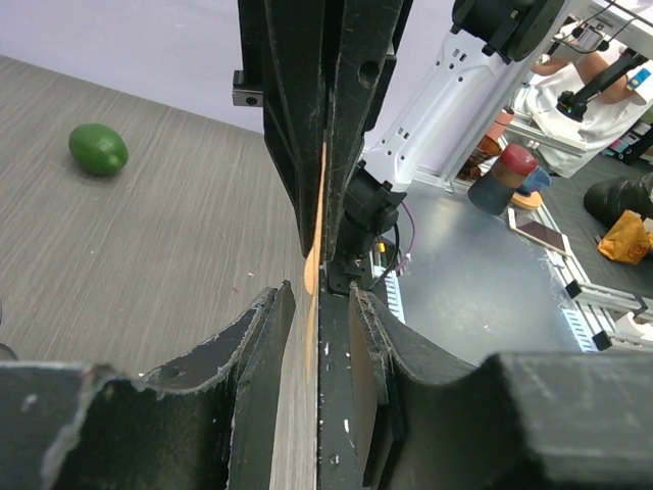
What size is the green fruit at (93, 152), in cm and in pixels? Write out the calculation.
Actual span: about 6.6 cm
Opposite edges: (80, 166), (115, 131)
Span in the image = sqrt((115 - 80)^2 + (166 - 131)^2) = 49 px
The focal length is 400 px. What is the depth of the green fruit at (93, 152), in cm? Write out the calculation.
Distance = focal length * actual span / span in the image = 400 * 6.6 / 49 = 53.9 cm
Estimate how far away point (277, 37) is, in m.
0.145
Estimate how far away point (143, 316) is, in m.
0.449
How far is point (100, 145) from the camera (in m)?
0.534
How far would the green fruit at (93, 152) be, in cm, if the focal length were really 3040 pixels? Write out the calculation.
Distance = focal length * actual span / span in the image = 3040 * 6.6 / 49 = 409.5 cm
